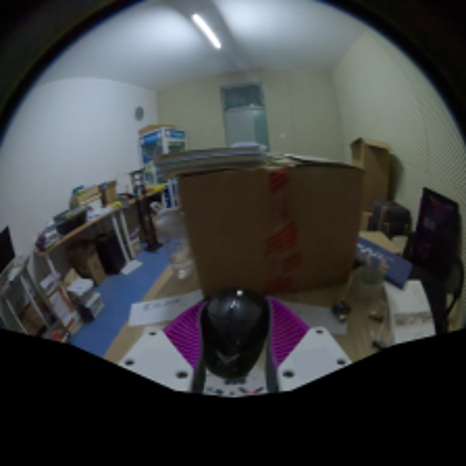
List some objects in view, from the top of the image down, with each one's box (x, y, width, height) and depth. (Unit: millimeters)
cardboard box: [352, 137, 39, 73], 1381 mm
cardboard box: [179, 162, 185, 133], 369 mm
cardboard box: [98, 181, 18, 25], 2046 mm
cardboard box: [360, 212, 12, 19], 1584 mm
cardboard box: [67, 239, 39, 46], 1537 mm
white paper sheet: [129, 289, 75, 38], 424 mm
white paper sheet: [279, 300, 68, 35], 355 mm

